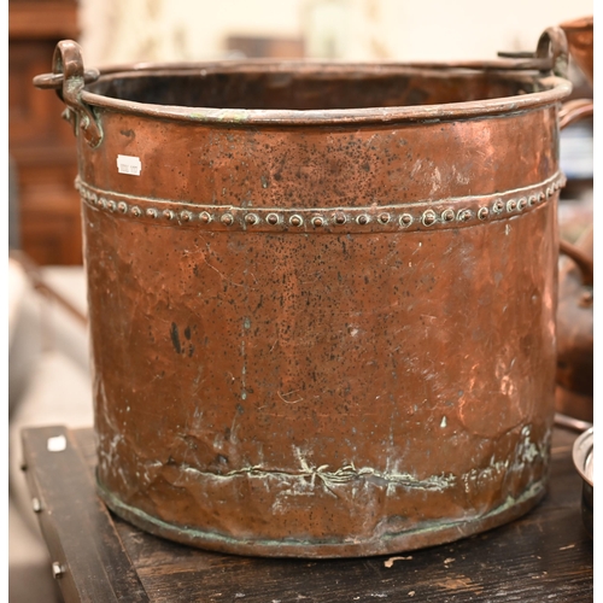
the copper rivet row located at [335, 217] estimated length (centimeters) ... 38.7
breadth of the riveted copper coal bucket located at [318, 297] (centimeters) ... 41.1
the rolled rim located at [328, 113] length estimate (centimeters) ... 38.6
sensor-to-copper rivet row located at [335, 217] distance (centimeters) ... 117.1
